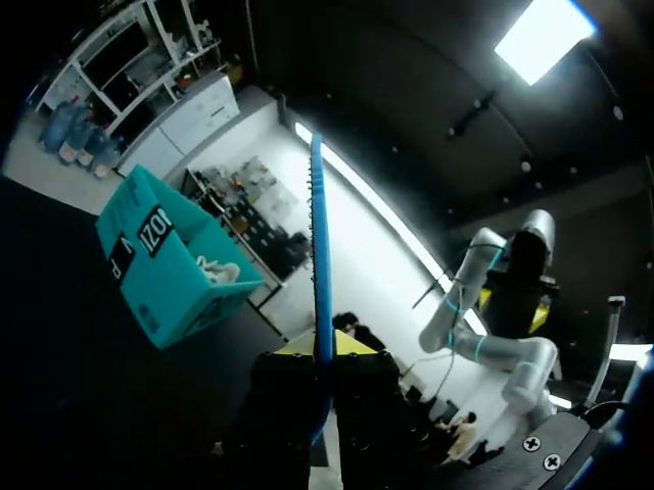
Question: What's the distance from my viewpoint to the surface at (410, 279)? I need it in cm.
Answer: I'd say 332.8 cm.

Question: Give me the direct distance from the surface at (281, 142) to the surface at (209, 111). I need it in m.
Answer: About 1.495 m, straight-line.

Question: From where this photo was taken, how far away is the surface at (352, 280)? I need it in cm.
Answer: Around 322.2 cm.

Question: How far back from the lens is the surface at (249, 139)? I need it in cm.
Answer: The depth is 328.4 cm.

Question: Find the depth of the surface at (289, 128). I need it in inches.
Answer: Roughly 137.2 in from the viewpoint.

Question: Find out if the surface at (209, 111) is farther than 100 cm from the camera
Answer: Yep.

